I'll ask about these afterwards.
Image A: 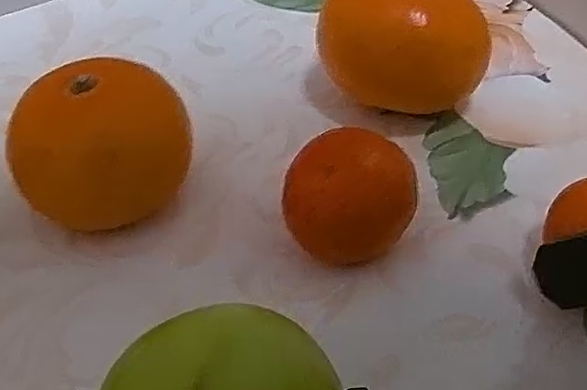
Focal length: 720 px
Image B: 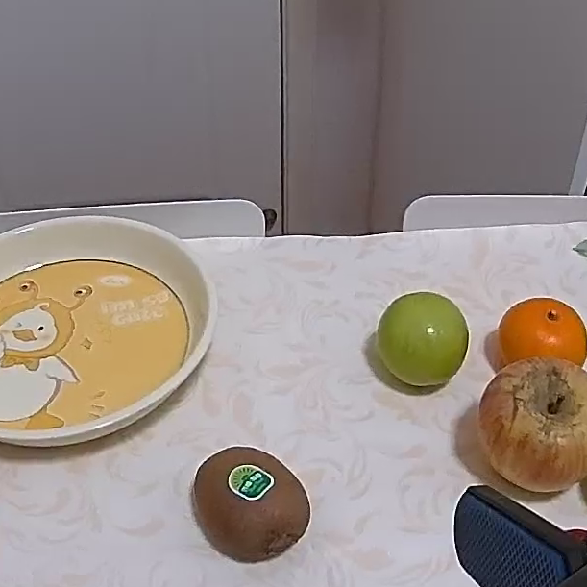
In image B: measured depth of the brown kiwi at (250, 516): 0.330 metres
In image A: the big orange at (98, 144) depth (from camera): 0.201 metres
